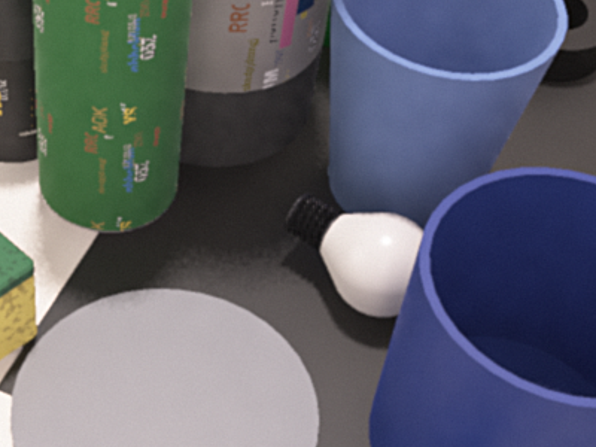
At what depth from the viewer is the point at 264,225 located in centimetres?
50.7

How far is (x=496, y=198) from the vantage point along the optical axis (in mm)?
420

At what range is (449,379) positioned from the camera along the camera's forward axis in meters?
0.38

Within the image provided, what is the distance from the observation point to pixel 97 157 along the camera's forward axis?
460 mm

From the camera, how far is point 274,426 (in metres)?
0.44

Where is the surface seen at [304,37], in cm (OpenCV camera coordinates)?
(0.3, -7.0, 49.6)

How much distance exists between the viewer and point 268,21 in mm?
475

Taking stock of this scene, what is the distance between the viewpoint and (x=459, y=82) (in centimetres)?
43.6

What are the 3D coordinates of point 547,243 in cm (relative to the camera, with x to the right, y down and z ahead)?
(8.4, 0.7, 44.0)

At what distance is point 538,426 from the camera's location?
0.37 meters

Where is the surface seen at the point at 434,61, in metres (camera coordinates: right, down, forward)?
(0.054, -0.064, 0.524)

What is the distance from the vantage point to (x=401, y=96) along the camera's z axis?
17.62 inches
